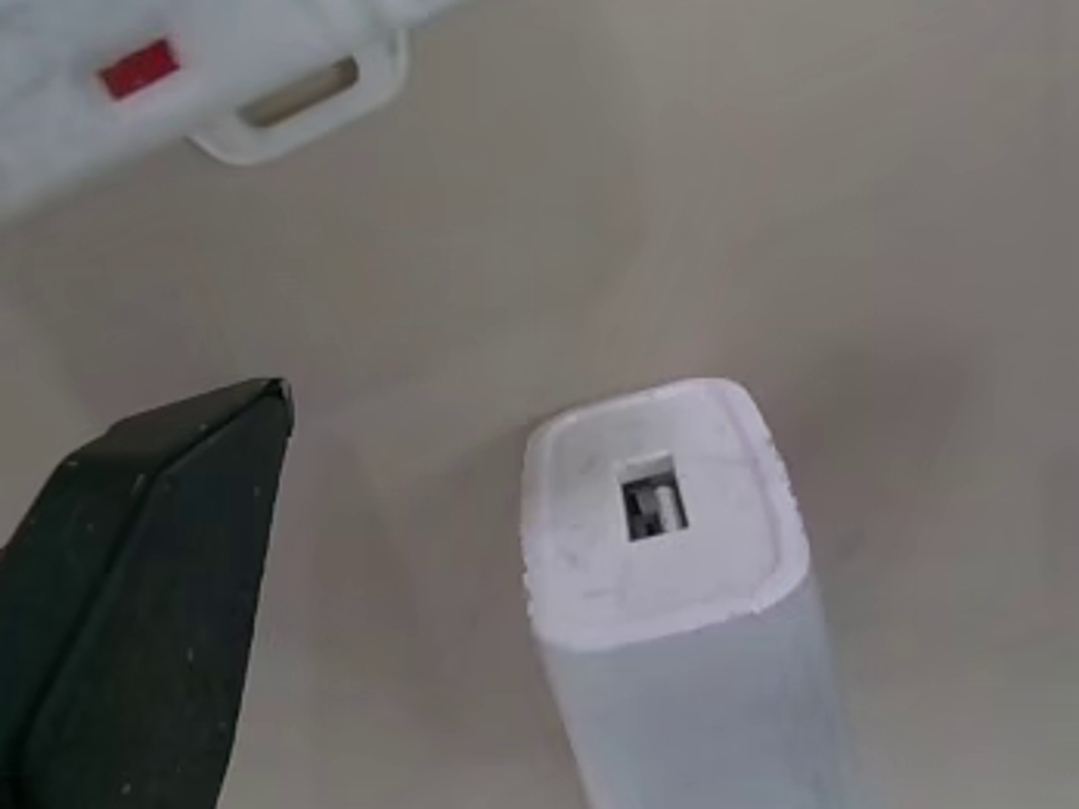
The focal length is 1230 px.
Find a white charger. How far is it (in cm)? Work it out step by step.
Pixel: (674, 605)
Edge pixels: (574, 752), (836, 687)
Span in pixels = √((836 − 574)² + (752 − 687)²) = 270 px
Physical span ≈ 2.3 cm
Distance = focal length × physical span / span in pixels = 1230 × 2.3 / 270 = 10.5 cm
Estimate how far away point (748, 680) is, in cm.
10.1
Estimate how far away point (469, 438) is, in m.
0.128
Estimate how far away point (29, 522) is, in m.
0.072
